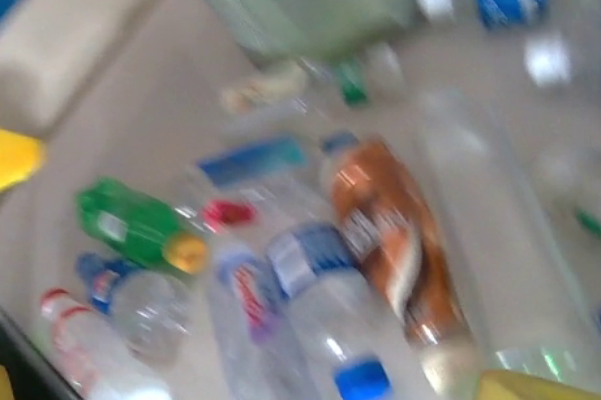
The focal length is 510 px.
Q: For the sentence 'the green bottle seen at (137,223) is ___ than the blue cap seen at (363,382)', which word would give a wrong statement, smaller or bigger?
A: smaller
Q: If the hand sits mid-frame, which side of it, left or right, has more room to spare because of the green bottle seen at (137,223)?
A: right
Q: With columns numbered from the left edge, is the column shift that would bring the green bottle seen at (137,223) to the centre positive or negative?
A: positive
Q: If someone viewed this photo upside down, would the green bottle seen at (137,223) look lower than the blue cap seen at (363,382) to them?
A: yes
Q: Which would be more likely to stick out past the edges of a small coaster if placed on it, the green bottle seen at (137,223) or the blue cap seen at (363,382)?
A: the green bottle
